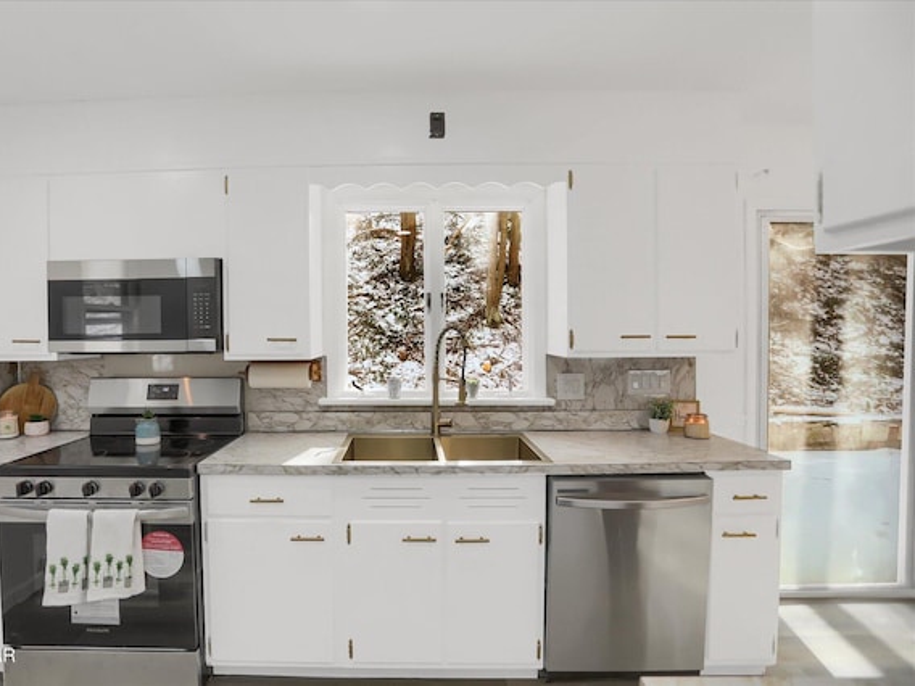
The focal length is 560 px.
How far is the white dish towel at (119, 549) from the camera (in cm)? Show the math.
Endpoints: (115, 508), (115, 599)
True size ≈ 35.3 cm
Size in pixels = 599 - 508 = 91 px
Depth = focal length · true size / size in pixels = 560 · 35.3 / 91 = 217.2 cm
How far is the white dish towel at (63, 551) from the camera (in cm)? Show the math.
Endpoints: (68, 508), (64, 606)
True size ≈ 38.2 cm
Size in pixels = √((68 - 64)² + (606 - 508)²) = 98 px
Depth = focal length · true size / size in pixels = 560 · 38.2 / 98 = 218.3 cm
